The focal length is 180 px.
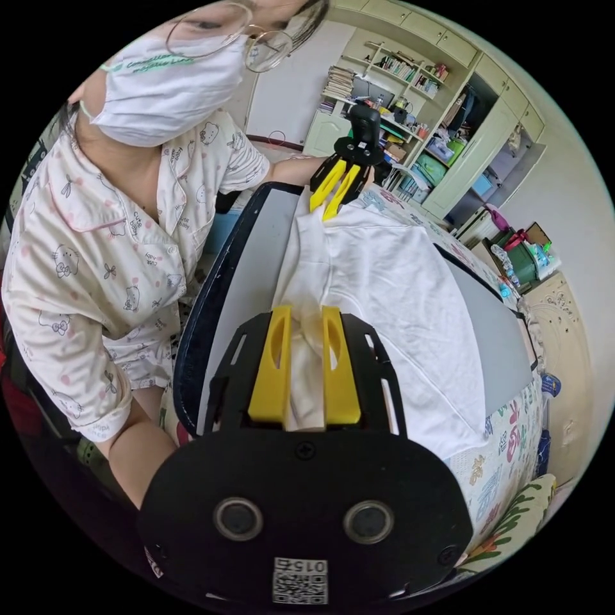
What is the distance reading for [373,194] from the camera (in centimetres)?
53.4

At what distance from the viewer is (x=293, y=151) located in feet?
5.973

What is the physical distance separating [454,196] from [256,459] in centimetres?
269.7

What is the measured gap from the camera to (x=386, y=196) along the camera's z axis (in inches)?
22.62

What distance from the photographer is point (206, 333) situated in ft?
0.512

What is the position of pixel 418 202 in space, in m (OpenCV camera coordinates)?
(1.357, -1.340, 1.774)

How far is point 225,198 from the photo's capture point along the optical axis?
0.555 meters

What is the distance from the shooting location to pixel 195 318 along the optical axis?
6.20 inches

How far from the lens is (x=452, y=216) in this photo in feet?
6.008

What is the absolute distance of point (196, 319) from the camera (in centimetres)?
15.8

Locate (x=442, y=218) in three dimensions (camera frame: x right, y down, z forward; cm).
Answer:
(175.3, -120.2, 180.0)

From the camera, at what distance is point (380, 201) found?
524 mm

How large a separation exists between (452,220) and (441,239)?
7.168 ft

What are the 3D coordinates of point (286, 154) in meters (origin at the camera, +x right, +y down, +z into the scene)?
(-0.264, -1.892, 1.713)
